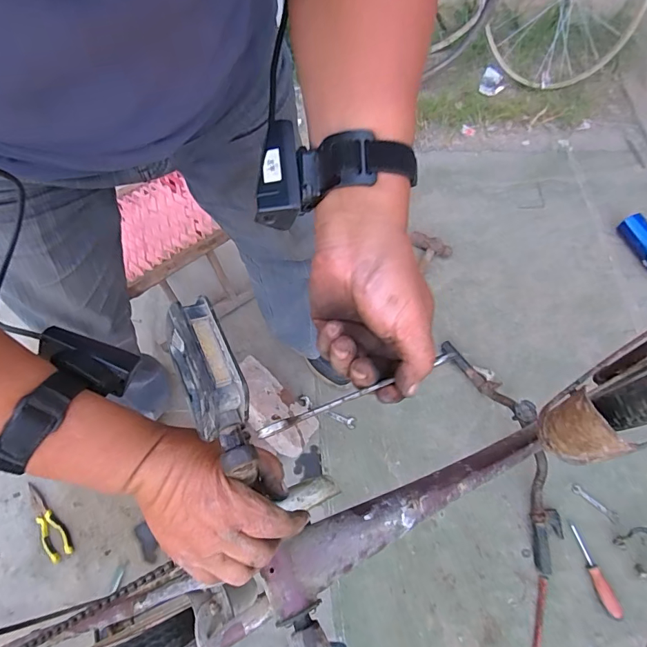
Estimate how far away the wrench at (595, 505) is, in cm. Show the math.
Edges: (572, 486), (618, 521)
True span across the line of sight ≈ 13.1 cm
Span in the image = √((618 - 572)² + (521 - 486)²) = 58 px
Focal length ≈ 430 px
Depth = focal length · true span / span in the image = 430 · 13.1 / 58 = 97.1 cm
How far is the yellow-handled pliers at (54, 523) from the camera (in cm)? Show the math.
Edges: (29, 482), (60, 561)
True span across the line of sight ≈ 18.4 cm
Span in the image = √((60 - 29)² + (561 - 482)²) = 85 px
Depth = focal length · true span / span in the image = 430 · 18.4 / 85 = 93.1 cm
